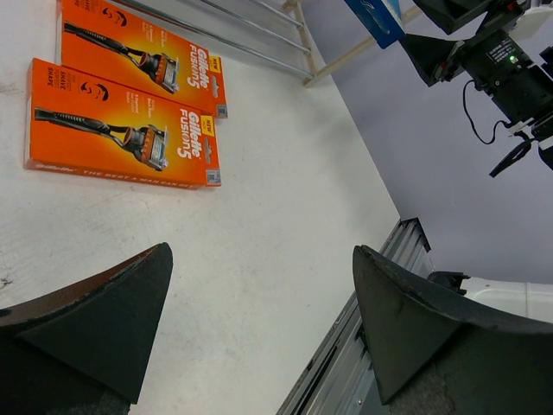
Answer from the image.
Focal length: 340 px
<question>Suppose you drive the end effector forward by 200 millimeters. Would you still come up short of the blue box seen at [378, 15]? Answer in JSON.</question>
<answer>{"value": true}</answer>
